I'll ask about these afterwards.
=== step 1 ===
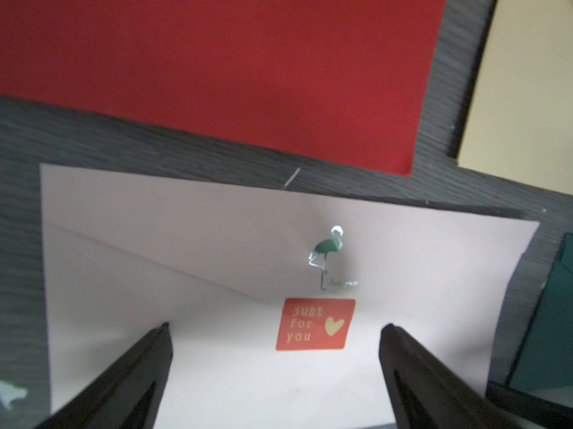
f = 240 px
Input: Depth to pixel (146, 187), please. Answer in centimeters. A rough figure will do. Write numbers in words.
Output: eight centimetres
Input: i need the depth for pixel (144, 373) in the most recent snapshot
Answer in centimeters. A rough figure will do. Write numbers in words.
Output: eight centimetres
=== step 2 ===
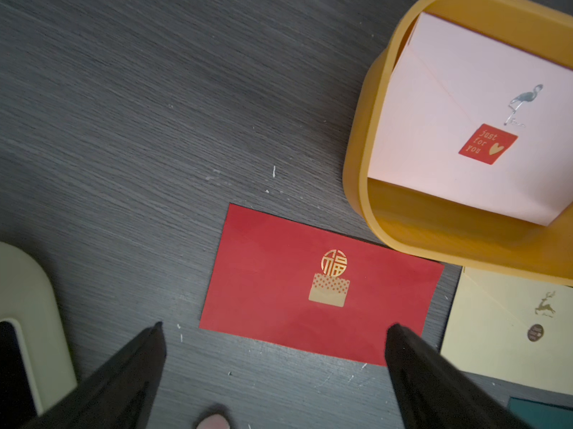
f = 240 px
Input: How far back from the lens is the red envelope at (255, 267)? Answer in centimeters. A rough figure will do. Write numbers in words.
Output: twenty-two centimetres
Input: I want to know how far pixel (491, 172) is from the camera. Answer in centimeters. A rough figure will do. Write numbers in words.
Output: twenty-two centimetres
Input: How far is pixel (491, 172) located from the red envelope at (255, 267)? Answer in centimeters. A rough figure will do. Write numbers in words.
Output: twenty-two centimetres
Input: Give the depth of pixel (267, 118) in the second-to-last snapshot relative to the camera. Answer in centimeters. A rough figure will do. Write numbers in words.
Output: eight centimetres
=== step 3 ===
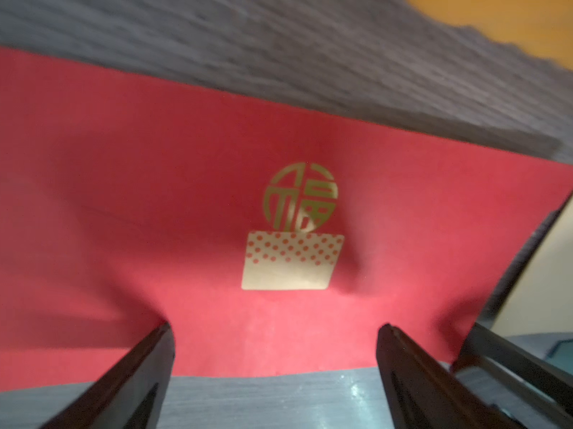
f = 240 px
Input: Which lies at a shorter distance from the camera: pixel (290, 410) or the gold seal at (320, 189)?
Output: the gold seal at (320, 189)
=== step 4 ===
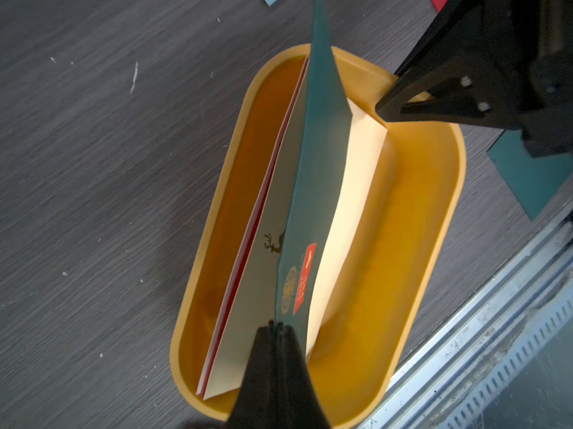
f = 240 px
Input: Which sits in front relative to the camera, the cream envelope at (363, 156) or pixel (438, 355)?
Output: the cream envelope at (363, 156)
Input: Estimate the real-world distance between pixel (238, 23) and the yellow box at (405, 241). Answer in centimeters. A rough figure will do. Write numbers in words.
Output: twenty-two centimetres
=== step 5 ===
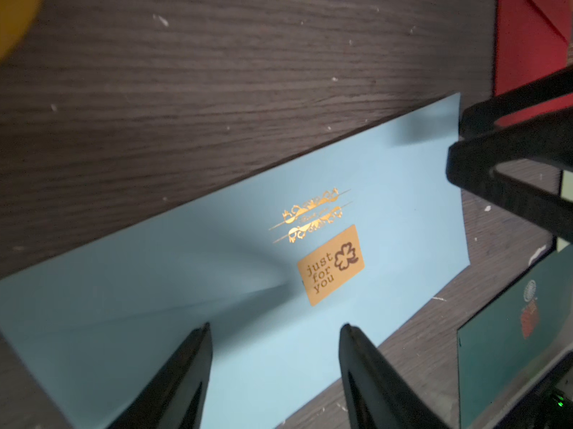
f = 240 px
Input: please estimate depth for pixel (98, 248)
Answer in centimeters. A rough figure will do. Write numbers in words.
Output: seven centimetres
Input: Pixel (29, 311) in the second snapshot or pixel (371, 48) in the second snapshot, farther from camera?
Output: pixel (371, 48) in the second snapshot
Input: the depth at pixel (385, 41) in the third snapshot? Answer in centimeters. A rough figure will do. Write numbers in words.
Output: seven centimetres
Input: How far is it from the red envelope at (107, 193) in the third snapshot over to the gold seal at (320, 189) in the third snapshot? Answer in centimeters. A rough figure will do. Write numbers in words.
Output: six centimetres
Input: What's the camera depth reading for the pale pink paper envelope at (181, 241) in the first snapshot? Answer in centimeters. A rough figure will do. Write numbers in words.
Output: eight centimetres
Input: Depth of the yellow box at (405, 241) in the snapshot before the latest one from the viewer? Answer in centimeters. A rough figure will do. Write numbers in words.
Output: twenty-one centimetres
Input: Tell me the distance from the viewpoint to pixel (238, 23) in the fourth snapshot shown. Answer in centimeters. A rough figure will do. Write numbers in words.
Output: twenty centimetres
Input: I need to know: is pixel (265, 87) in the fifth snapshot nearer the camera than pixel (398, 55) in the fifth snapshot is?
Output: yes
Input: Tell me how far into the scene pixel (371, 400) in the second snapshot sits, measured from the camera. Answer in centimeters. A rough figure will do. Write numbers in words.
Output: twenty-six centimetres
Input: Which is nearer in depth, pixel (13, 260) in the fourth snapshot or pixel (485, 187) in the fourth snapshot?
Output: pixel (13, 260) in the fourth snapshot
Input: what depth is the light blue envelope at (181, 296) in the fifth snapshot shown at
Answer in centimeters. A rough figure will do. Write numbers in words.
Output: nine centimetres
